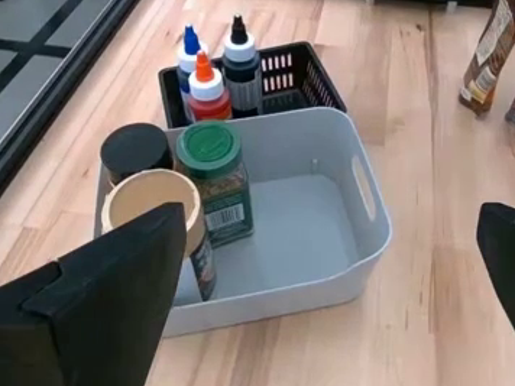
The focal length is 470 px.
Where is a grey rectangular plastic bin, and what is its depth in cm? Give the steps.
Location: (297, 269)
Edges: (246, 119), (284, 314)
Size in pixels = √((284 - 246)² + (314 - 119)²) = 199 px
True size ≈ 15.1 cm
Depth = focal length · true size / size in pixels = 470 · 15.1 / 199 = 35.7 cm
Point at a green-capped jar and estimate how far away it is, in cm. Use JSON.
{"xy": [210, 142], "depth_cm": 31.8}
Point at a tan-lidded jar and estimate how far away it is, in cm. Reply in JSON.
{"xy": [155, 187], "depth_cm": 28.8}
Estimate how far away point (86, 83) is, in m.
0.52
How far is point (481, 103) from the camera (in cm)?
47.5
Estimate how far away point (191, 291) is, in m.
0.36
